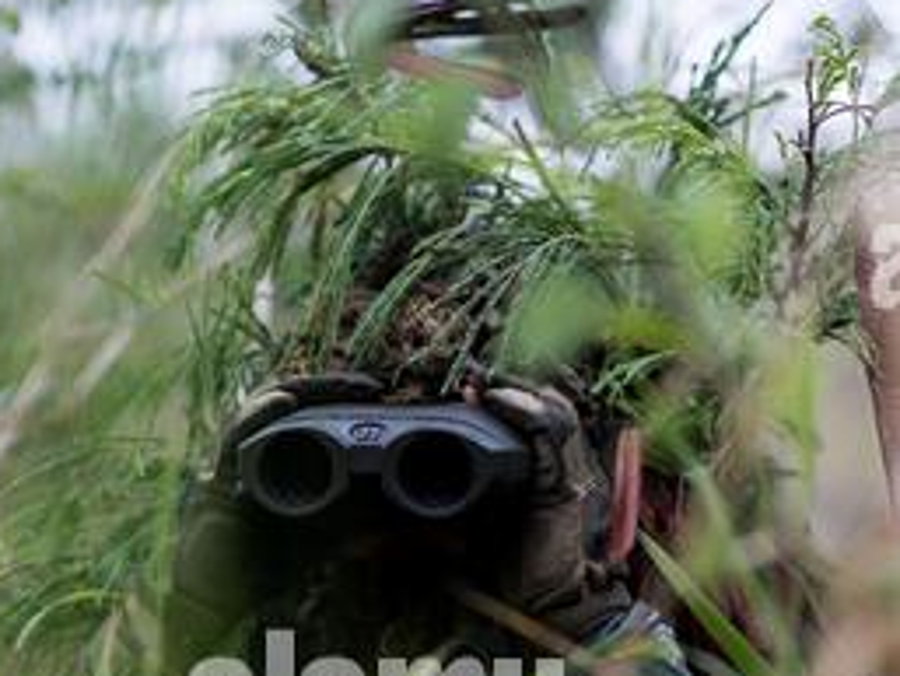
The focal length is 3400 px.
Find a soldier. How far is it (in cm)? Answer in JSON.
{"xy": [481, 614], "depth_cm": 218.9}
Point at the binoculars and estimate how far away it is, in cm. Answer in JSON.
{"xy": [383, 460], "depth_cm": 209.2}
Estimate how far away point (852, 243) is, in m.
2.200
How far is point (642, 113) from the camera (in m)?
2.300
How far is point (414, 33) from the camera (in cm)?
245.5
